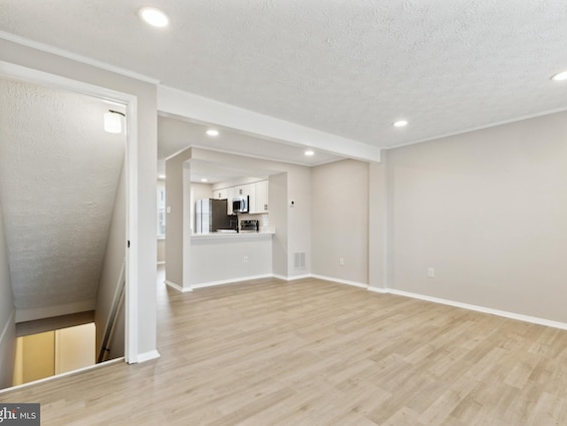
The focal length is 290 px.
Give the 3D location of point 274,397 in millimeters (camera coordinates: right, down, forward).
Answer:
(-60, 1240, 1937)

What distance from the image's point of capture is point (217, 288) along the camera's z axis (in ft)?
16.4

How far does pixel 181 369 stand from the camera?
2.30 m

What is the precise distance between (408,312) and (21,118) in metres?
4.53

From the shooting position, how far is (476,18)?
66.0 inches

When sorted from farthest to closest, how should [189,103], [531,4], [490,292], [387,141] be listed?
1. [387,141]
2. [490,292]
3. [189,103]
4. [531,4]

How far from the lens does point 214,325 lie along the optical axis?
10.7 feet

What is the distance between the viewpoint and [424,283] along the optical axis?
4.29 meters

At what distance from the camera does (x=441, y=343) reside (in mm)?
2751

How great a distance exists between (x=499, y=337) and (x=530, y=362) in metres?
0.52

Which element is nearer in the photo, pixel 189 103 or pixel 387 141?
pixel 189 103

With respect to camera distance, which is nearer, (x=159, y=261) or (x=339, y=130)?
(x=339, y=130)

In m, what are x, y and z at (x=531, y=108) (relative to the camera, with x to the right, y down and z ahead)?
(2.68, -1.13, 3.05)

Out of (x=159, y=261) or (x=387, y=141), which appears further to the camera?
(x=159, y=261)

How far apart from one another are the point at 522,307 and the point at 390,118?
2.76 metres

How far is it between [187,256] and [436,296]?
3938 mm

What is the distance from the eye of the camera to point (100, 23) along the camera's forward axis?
5.88 ft

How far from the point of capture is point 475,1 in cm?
155

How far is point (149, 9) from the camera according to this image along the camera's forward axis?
1648 millimetres

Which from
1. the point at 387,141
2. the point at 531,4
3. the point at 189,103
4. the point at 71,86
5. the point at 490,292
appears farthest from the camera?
the point at 387,141

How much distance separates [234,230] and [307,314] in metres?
4.47

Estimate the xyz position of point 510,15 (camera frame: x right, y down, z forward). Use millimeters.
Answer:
(1326, -1151, 1648)

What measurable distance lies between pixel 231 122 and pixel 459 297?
148 inches
